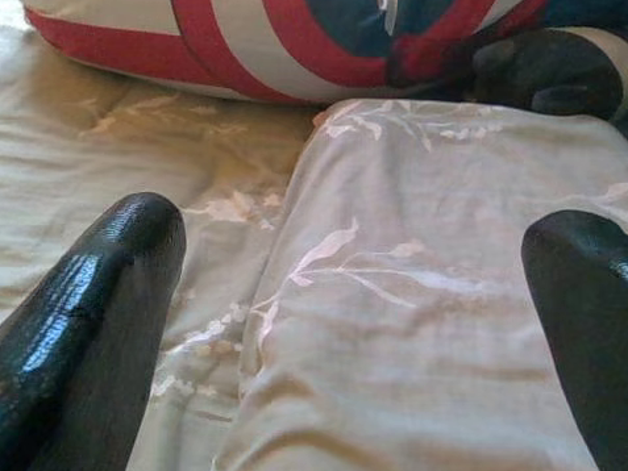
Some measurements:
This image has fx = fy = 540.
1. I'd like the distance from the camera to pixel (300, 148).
approximately 65.9 centimetres
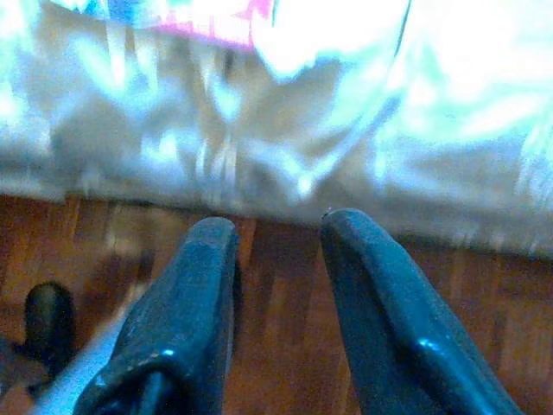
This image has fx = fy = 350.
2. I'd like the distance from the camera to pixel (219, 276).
approximately 6.6 centimetres
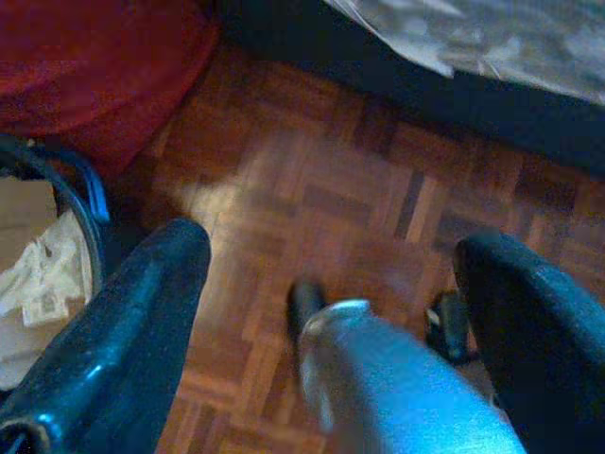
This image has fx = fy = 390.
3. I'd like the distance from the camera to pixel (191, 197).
approximately 66.6 centimetres
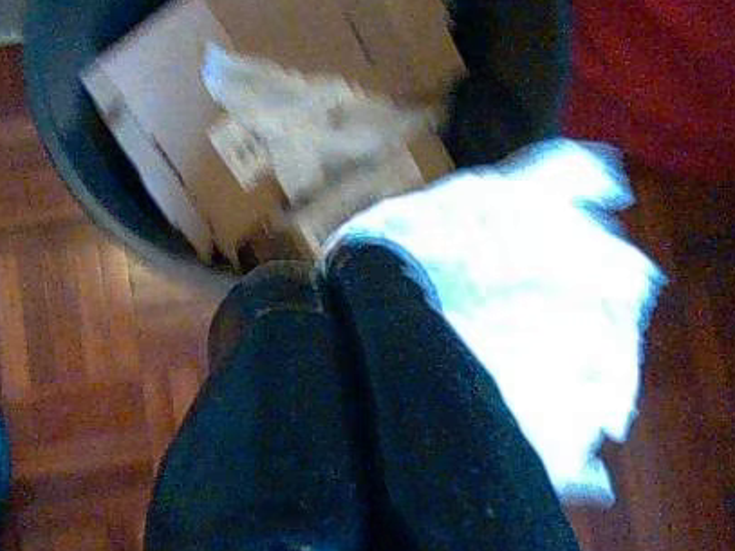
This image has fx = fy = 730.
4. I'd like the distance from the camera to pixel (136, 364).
approximately 65.5 centimetres
